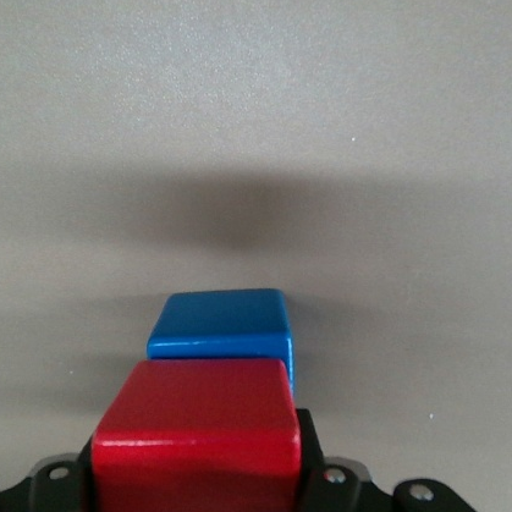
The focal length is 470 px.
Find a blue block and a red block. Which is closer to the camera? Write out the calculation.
Blue block: pixel (231, 323), depth ≈ 17.3 cm
Red block: pixel (196, 447), depth ≈ 11.8 cm
Compare the depths: 11.8 < 17.3
Closer to the camera: red block
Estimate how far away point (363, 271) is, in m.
0.20
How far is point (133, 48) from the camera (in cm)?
18.0
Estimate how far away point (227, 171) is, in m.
0.19
